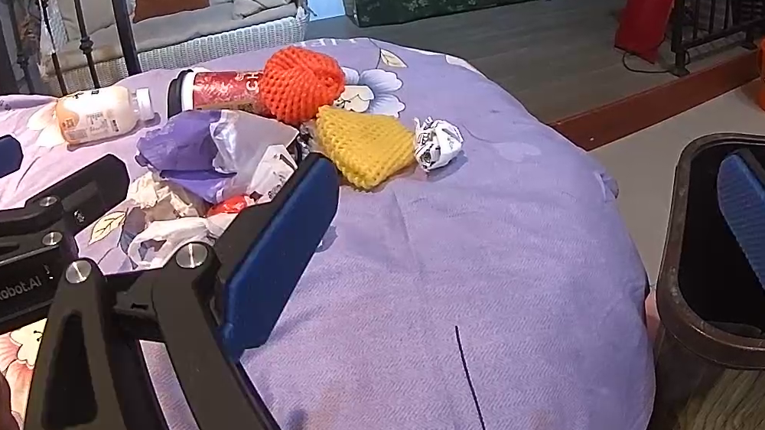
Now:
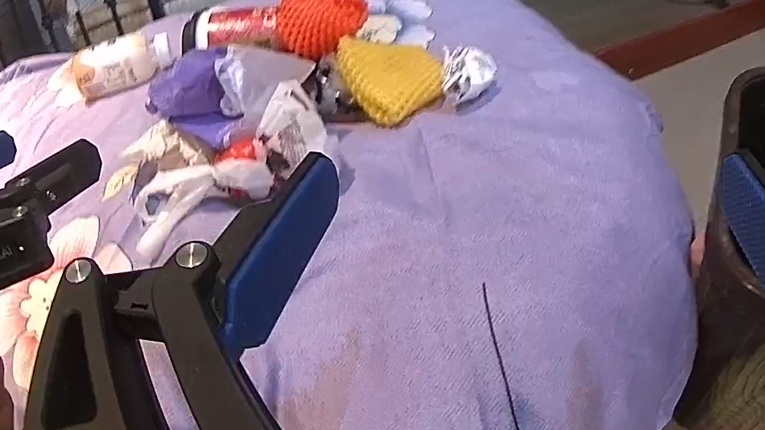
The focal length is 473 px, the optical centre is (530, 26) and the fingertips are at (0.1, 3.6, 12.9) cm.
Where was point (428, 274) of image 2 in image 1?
[406, 319]
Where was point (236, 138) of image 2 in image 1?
[228, 194]
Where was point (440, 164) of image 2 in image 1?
[413, 225]
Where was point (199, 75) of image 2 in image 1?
[193, 135]
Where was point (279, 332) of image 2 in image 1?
[270, 367]
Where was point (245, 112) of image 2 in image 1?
[238, 172]
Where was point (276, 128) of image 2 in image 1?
[266, 188]
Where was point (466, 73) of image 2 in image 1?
[436, 143]
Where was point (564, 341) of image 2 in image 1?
[529, 377]
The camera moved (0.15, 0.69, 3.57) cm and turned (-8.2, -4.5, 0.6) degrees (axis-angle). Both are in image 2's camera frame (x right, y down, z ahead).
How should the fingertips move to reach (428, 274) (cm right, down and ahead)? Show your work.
Same point in image 1: (406, 319)
Lens distortion: too large to triangulate
Depth by eye ≈ 19.9 cm
Right of the camera ≈ -4.9 cm
Down from the camera ≈ 11.8 cm
From the fingertips = (right, down, depth) - fingertips = (-4.9, 11.8, 19.9) - (0.1, 3.6, 12.9) = (-5.0, 8.2, 7.0) cm
If I closed now, would that point be between the fingertips? no
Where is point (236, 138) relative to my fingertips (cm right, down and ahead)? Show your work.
Same point in image 1: (228, 194)
Lens distortion: too large to triangulate
Depth by eye ≈ 23.5 cm
Right of the camera ≈ -17.5 cm
Down from the camera ≈ 6.6 cm
From the fingertips = (right, down, depth) - fingertips = (-17.5, 6.6, 23.5) - (0.1, 3.6, 12.9) = (-17.6, 3.0, 10.6) cm
If I closed now, would that point be between the fingertips? no
